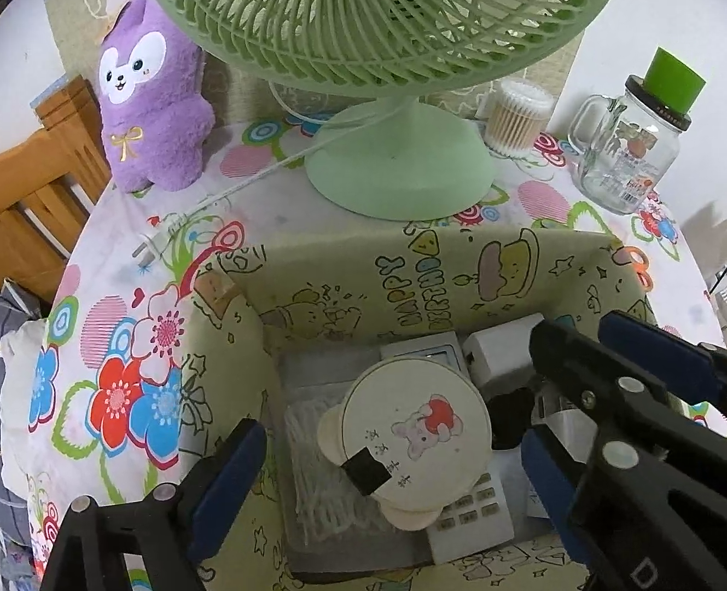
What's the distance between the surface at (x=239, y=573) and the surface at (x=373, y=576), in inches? Roughly 3 in in a straight line.
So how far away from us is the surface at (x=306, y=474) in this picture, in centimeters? About 15 cm from the camera.
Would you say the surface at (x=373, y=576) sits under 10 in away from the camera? Yes.
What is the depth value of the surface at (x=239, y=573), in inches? Somewhere near 3 in.
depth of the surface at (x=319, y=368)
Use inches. The camera is 7 in from the surface at (x=319, y=368).
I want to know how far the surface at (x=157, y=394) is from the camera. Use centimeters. 19 cm from the camera.
